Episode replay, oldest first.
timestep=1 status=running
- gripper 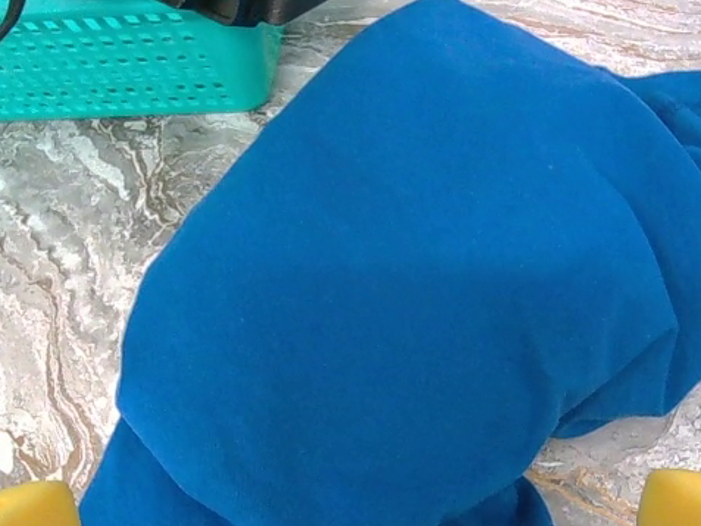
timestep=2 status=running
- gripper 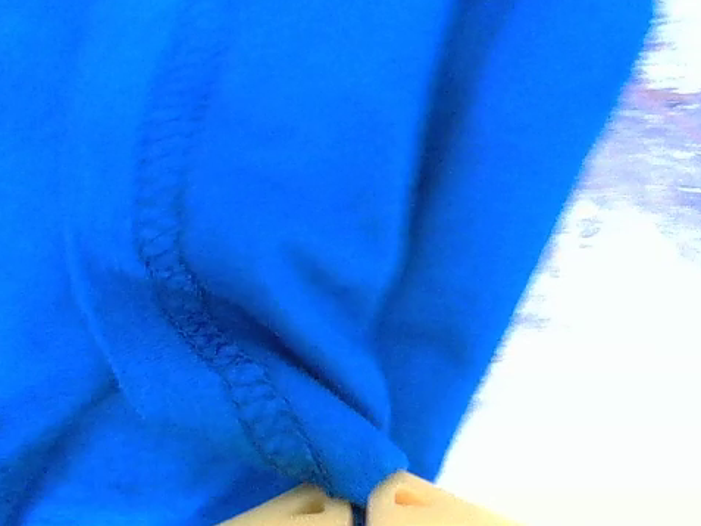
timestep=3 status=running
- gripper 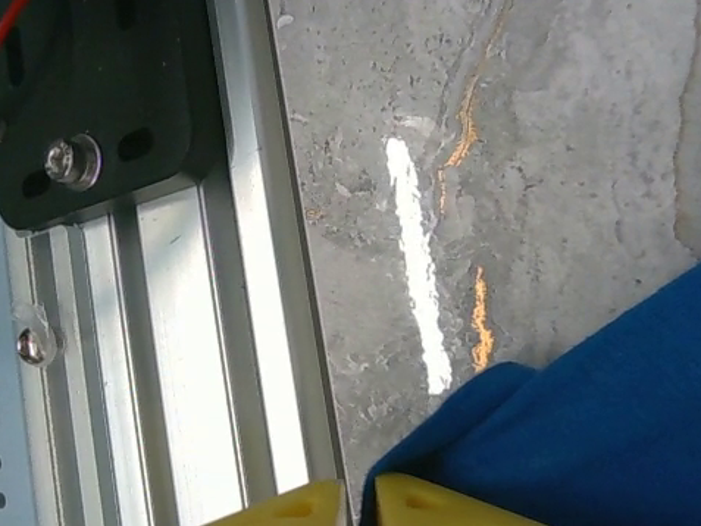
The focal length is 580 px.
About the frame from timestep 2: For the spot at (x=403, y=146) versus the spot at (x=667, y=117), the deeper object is the spot at (x=667, y=117).
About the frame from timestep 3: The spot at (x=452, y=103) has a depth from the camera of 0.107 m.
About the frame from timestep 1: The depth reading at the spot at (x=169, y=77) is 0.314 m.
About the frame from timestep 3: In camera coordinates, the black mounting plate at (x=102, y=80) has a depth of 0.137 m.
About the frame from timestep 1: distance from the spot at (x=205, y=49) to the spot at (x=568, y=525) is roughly 0.274 m
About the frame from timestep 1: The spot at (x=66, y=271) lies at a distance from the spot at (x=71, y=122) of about 0.113 m.
